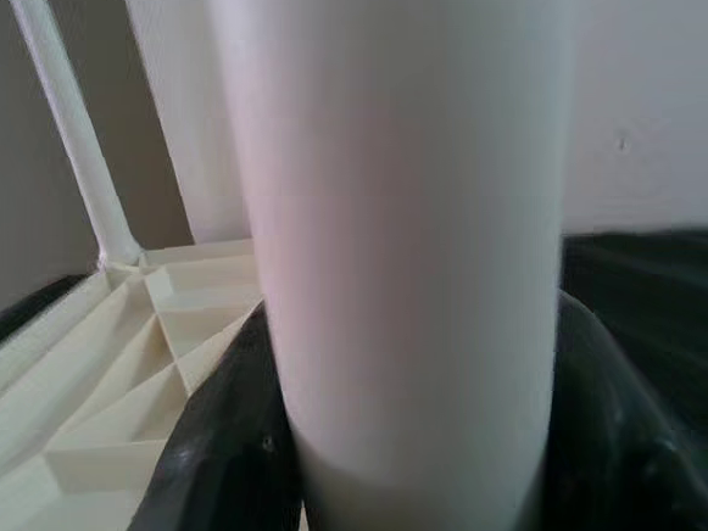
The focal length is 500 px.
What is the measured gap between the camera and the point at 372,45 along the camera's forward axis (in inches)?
2.18

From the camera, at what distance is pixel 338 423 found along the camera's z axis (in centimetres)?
5.8

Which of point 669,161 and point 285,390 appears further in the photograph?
point 669,161

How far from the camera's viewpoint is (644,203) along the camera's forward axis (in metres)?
0.481

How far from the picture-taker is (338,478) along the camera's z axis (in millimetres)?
60

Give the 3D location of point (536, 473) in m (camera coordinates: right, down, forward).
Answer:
(0.022, 0.025, 0.060)

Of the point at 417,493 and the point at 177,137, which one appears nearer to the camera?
the point at 417,493

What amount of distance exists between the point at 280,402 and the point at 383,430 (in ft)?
0.044

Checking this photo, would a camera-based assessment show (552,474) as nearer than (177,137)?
Yes

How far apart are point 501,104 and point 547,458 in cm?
4.3

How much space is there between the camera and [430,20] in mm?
55

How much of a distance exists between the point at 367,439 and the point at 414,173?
0.104ft

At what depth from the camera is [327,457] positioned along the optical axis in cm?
6.0

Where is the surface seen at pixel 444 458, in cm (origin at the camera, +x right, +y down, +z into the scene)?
(1.0, 2.2, 5.7)

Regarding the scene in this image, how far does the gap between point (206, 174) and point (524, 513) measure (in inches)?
20.34

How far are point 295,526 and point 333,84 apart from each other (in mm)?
54

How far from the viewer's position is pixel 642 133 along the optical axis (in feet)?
1.511

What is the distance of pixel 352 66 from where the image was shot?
0.056m

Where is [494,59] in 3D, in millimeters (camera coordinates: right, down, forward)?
(16, -24, 56)

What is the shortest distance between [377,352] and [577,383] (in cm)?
2.5

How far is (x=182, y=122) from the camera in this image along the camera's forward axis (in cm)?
51.4
